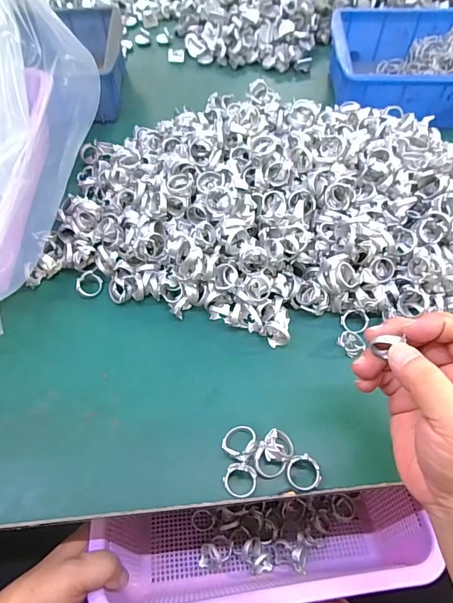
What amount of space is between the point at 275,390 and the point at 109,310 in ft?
0.570

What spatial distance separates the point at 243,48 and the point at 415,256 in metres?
0.439

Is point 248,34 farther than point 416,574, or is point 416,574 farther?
point 248,34

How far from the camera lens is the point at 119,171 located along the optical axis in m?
0.414

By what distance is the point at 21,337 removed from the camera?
0.360 m

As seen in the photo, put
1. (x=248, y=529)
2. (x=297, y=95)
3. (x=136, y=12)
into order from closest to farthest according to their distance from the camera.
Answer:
(x=248, y=529) < (x=297, y=95) < (x=136, y=12)

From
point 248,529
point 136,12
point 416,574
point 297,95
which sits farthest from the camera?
point 136,12

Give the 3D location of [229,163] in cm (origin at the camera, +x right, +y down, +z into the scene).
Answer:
(0.3, -13.1, 37.7)

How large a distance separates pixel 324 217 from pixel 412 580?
0.315 meters

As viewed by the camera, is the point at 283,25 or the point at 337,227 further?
the point at 283,25

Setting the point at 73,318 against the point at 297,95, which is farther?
the point at 297,95

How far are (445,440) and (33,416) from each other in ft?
0.977

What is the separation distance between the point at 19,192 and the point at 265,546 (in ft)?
1.316

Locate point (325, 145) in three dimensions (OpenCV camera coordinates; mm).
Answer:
(97, -153, 390)

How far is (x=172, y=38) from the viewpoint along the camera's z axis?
2.108 ft

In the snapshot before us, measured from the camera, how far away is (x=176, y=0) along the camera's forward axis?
0.679 meters

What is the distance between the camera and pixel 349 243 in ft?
1.135

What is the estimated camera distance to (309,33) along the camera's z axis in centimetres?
60.2

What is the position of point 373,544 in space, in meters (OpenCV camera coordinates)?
(0.150, 0.248, 0.400)

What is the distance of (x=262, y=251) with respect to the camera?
1.158 feet

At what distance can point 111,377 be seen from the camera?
346mm

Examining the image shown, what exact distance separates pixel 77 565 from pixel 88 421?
0.348ft

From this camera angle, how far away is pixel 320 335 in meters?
0.360
